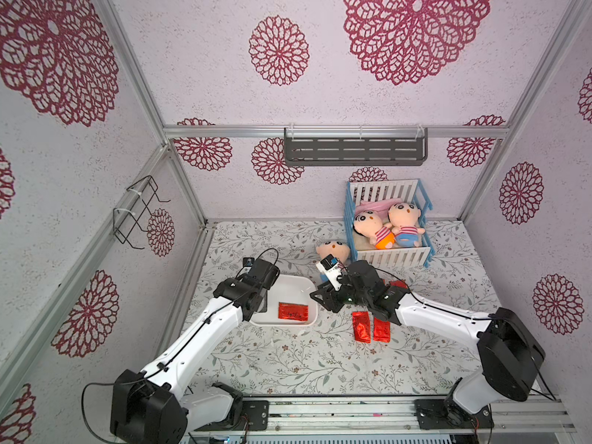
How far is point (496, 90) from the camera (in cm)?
87.3
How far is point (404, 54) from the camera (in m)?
0.80
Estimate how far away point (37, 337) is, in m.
0.52
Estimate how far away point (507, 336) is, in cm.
50.4
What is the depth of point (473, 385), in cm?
57.3
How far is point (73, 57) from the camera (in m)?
0.62
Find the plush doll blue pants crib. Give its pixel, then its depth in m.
(405, 216), 1.027 m
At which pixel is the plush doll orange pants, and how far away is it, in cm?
(367, 223), 104.5 cm
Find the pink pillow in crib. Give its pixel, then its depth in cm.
(381, 207), 113.6 cm
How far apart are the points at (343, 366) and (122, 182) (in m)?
0.84
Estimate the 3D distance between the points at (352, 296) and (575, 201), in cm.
64.9
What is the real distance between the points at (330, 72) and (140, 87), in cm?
57.1
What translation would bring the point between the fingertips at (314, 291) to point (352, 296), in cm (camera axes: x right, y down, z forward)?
10.2, -0.4, -10.3
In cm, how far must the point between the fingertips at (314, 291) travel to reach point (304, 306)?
15.4
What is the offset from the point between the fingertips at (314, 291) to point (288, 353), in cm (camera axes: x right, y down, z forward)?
-8.3, 20.6, 5.0
